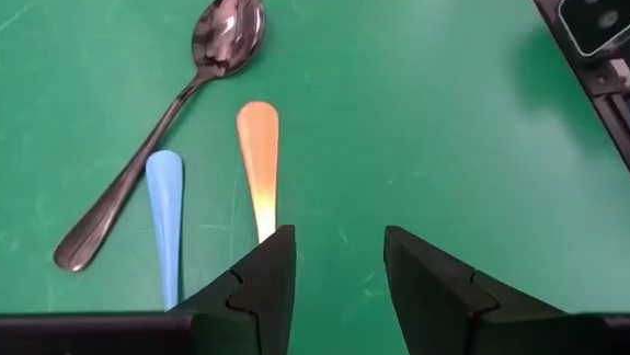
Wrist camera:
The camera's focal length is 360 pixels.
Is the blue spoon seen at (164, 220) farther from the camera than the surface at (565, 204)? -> no
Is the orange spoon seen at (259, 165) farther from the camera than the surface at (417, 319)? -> yes
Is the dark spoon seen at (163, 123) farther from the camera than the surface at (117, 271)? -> yes
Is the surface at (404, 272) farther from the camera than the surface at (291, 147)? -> no
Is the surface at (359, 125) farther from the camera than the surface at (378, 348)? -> yes
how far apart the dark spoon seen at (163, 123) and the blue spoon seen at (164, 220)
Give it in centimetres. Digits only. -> 5.2
